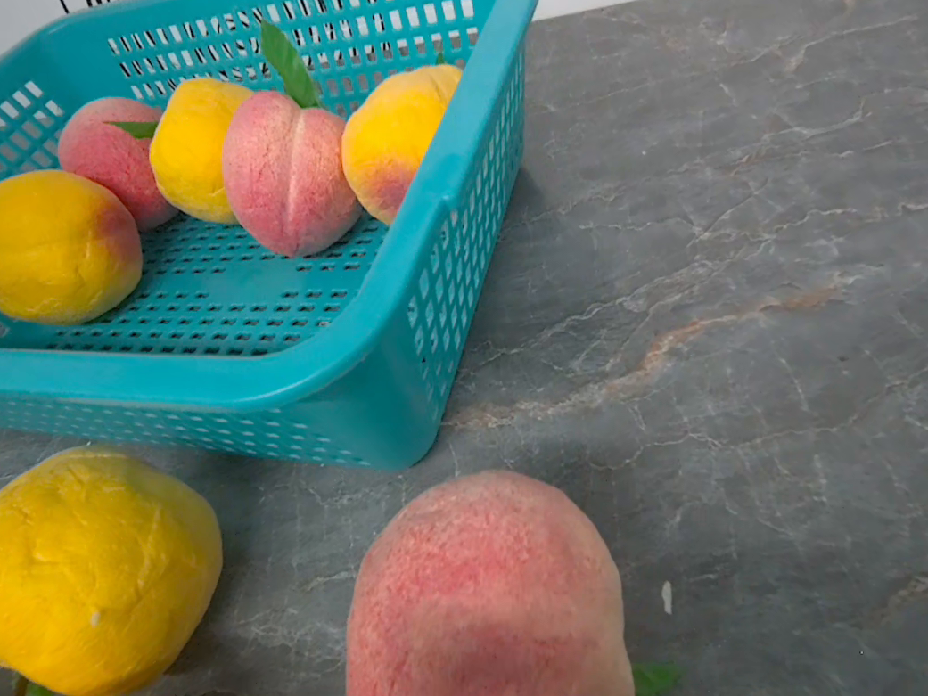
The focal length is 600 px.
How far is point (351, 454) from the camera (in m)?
0.216
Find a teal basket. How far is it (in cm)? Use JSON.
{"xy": [349, 336], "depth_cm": 13.7}
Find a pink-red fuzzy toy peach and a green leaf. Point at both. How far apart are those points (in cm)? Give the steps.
Pink-red fuzzy toy peach: at (486, 648), depth ≈ 12.7 cm
Green leaf: at (290, 83), depth ≈ 30.0 cm
Gap across the image ≈ 20.6 cm
Depth gap = 30.0 − 12.7 = 17.3 cm
Total distance = √(gap across the image² + depth gap²) = √(20.6² + 17.3²) = 26.9 cm
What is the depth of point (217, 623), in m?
0.219
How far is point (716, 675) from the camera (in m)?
0.170
